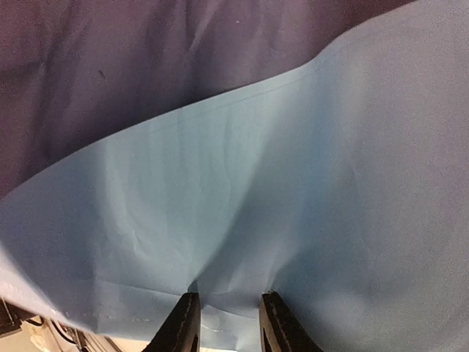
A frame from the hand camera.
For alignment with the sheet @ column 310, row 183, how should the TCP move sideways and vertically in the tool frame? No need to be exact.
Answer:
right by 23 mm and up by 52 mm
